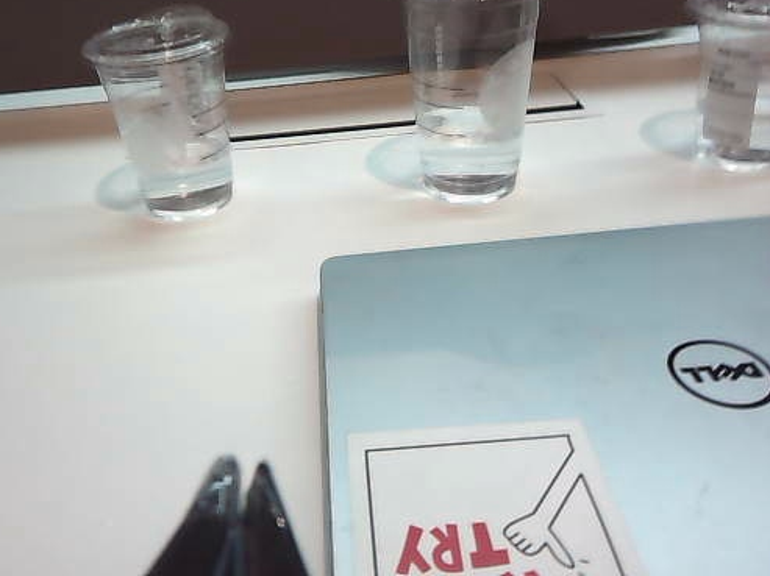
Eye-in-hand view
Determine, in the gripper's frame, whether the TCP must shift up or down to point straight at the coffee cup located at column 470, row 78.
down
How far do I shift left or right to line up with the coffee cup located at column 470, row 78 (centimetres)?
right 10.1
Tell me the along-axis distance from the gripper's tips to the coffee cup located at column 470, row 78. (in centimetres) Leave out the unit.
34.9
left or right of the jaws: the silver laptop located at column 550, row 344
right
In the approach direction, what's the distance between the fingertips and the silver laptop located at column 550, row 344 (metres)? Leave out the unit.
0.182
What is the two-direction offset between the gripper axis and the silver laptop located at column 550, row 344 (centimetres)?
right 11.3 / down 12.8
